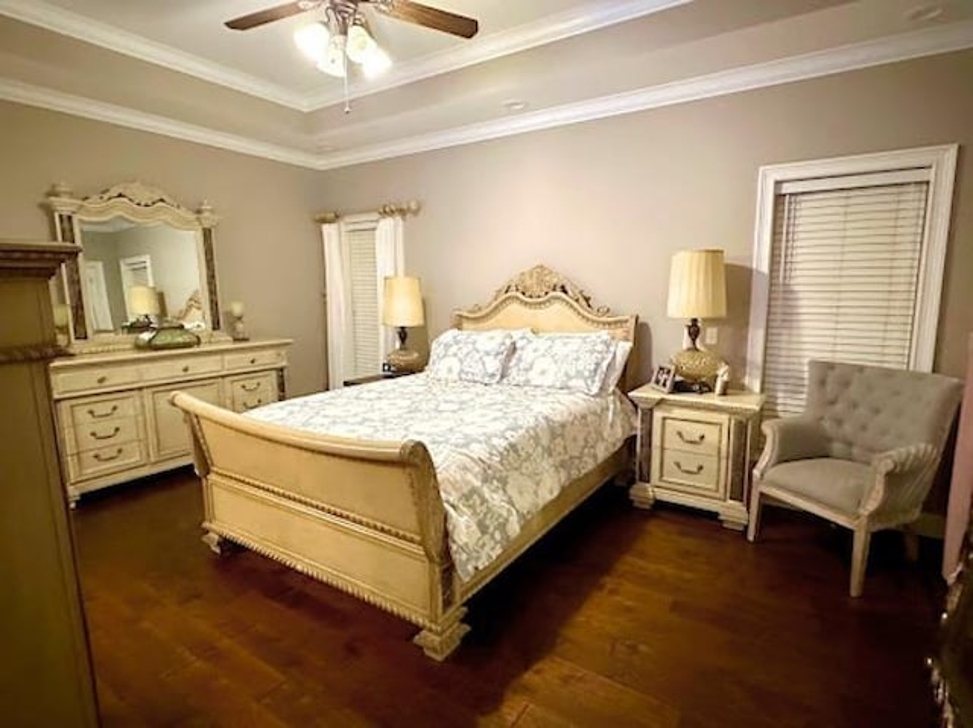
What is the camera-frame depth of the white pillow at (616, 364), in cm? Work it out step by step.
Opposite edges: (625, 340), (605, 394)
True size across the line of sight: about 37.2 cm
Size in the image = sqrt((625 - 605)^2 + (394 - 340)^2) = 58 px
Focal length: about 520 px
Depth = focal length * true size / size in the image = 520 * 37.2 / 58 = 333.5 cm
